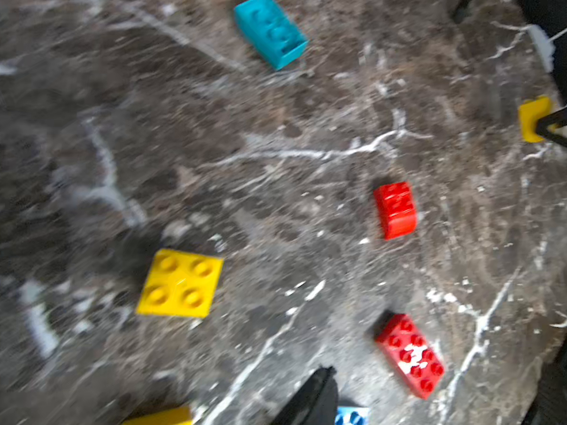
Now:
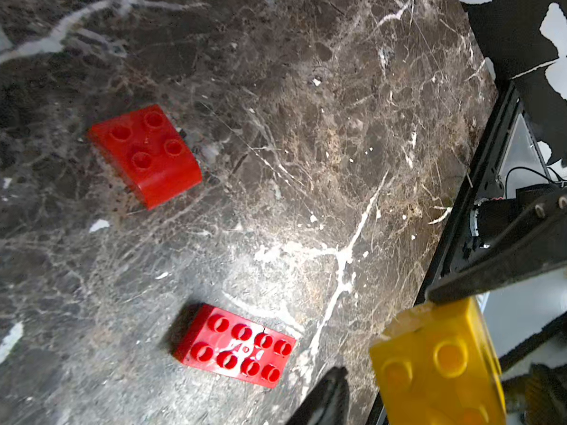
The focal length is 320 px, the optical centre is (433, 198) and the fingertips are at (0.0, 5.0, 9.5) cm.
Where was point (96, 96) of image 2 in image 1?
[379, 174]
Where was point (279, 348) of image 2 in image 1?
[434, 368]
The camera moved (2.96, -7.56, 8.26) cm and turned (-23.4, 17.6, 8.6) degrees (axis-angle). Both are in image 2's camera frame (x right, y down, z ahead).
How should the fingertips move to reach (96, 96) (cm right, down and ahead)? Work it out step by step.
In image 1: (379, 174)
Lens distortion: small
Without the rotation = (379, 174) rotated by (23.4, -17.6, -8.6) degrees = (237, 37)
Parallax in x = 237 - 96 = 141 px
Pixels from centre = 237 - 433 = -196 px
Depth = (focal length · move right - pixels from centre · move ahead) / parallax = (320 · 2.96 - (-196) · 8.26) / 141 = (947.2 - (-1618.96)) / 141 = 2566.16 / 141 = 18.2 cm
Right of the camera ≈ -19.3 cm
Down from the camera ≈ -5.5 cm
From the fingertips = (right, down, depth) - fingertips = (-19.3, -5.5, 18.2) - (0.0, 5.0, 9.5) = (-19.3, -10.5, 8.7) cm
Would closing now pinch that exact spot? no
